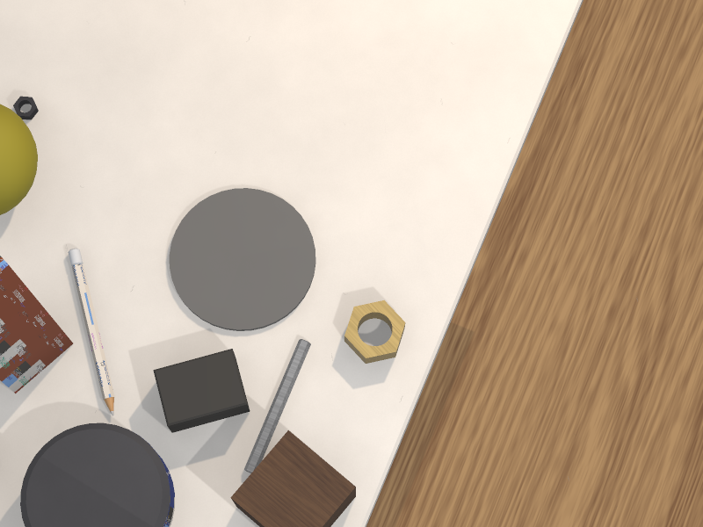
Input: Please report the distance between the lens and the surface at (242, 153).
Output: Around 100.2 cm.
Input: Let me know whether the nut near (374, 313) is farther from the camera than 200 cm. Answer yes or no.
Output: No.
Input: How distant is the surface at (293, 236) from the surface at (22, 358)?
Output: Around 18.0 cm.
